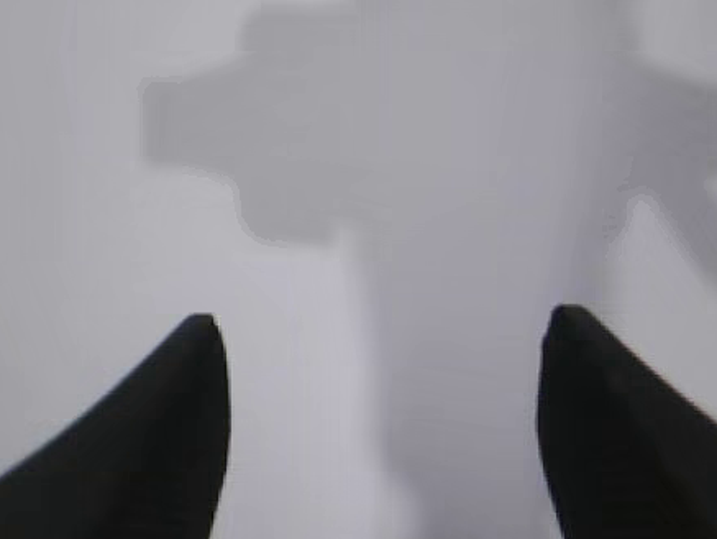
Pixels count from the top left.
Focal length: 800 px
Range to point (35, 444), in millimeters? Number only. 185
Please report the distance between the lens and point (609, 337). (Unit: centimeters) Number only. 10.6
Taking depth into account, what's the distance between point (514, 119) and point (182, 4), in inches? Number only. 2.9
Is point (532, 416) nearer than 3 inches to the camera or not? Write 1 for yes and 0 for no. 0
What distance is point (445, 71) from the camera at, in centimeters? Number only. 16.6
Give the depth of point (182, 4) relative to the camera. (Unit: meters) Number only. 0.166
